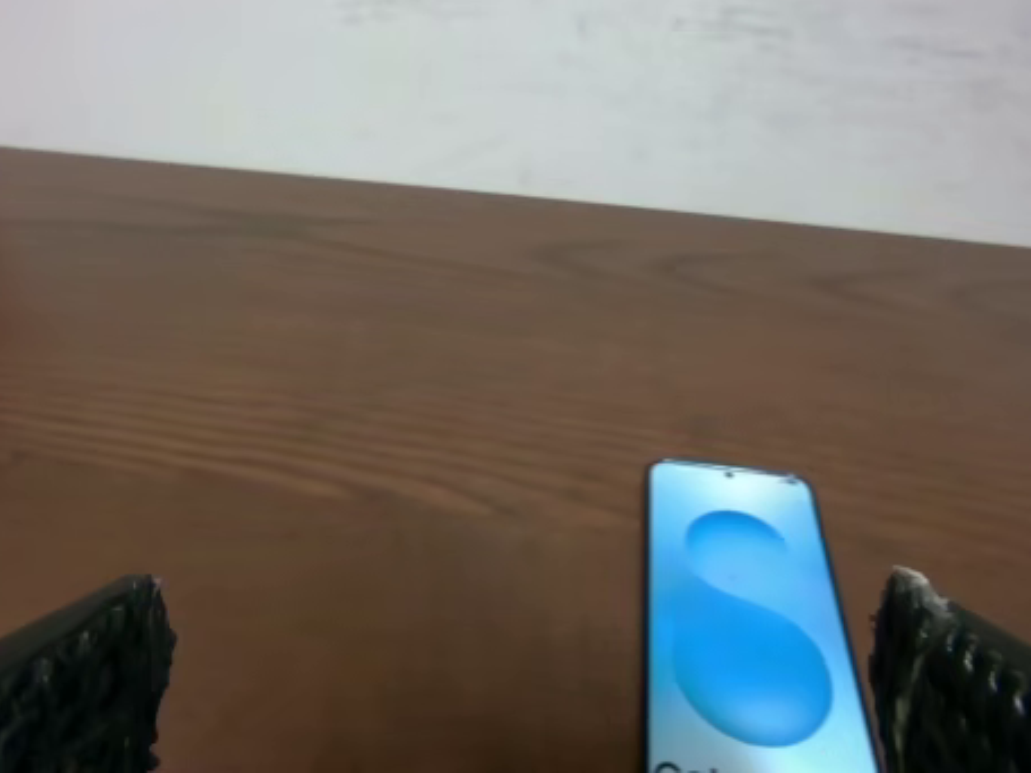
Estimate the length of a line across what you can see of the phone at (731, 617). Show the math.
Physical span ≈ 7.2 cm
Opposite edges: (647, 617), (839, 617)
Span in pixels = 839 - 647 = 192 px
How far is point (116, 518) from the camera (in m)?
0.299
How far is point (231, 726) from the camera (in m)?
0.233
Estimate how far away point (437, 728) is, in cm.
23.7
